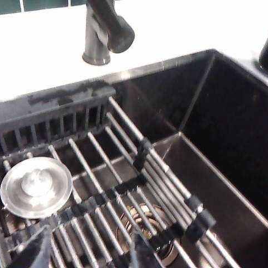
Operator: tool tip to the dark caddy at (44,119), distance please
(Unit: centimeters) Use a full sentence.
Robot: From the end effector fingertips to the dark caddy at (44,119) it is 26.0 centimeters.
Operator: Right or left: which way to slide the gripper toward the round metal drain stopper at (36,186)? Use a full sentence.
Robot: The round metal drain stopper at (36,186) is positioned to the gripper's left.
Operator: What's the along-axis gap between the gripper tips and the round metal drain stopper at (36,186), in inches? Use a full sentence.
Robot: The forward offset of the round metal drain stopper at (36,186) from the gripper's fingertips along the approach axis is 6.9 inches.
